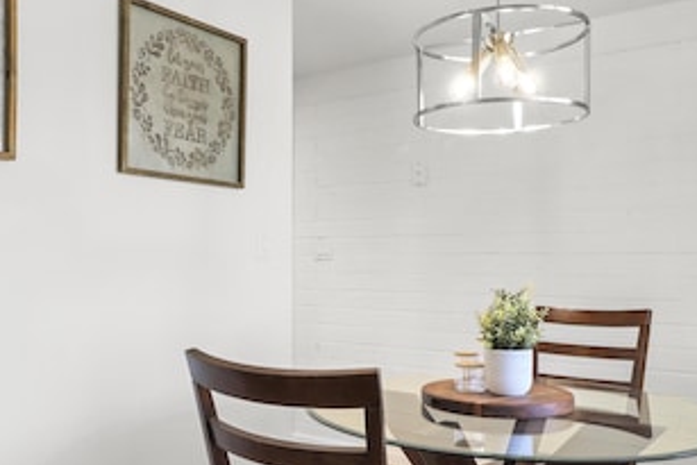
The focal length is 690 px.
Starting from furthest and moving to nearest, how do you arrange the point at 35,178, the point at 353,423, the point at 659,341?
the point at 659,341 > the point at 35,178 > the point at 353,423

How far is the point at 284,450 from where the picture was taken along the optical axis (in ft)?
3.75

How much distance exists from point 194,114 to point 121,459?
131 cm

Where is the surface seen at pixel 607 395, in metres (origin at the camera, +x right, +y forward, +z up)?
(0.78, 2.17, -0.50)

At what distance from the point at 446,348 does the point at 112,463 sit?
6.94 feet

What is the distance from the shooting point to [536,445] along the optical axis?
1.53m

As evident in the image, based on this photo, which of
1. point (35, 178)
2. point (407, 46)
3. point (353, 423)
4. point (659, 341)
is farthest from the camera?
point (407, 46)

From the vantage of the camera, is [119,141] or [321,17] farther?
[321,17]

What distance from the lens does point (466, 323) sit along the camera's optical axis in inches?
151

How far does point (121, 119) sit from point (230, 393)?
147cm

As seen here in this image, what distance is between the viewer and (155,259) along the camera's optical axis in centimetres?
249

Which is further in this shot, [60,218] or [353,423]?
[60,218]

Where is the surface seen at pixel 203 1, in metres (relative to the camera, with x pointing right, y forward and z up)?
(-0.58, 2.74, 0.90)

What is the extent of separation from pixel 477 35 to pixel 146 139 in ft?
3.97

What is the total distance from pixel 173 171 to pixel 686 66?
237cm

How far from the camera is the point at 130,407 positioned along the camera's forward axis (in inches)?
92.2

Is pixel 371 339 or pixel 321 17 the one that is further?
pixel 371 339

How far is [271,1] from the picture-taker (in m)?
3.12

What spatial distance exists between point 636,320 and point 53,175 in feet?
6.75

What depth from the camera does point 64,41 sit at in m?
2.18

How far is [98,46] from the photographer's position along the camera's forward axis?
2.29m

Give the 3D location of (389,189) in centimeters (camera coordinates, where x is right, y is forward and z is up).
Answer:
(22, 414, 24)

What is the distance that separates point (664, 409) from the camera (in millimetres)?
2011
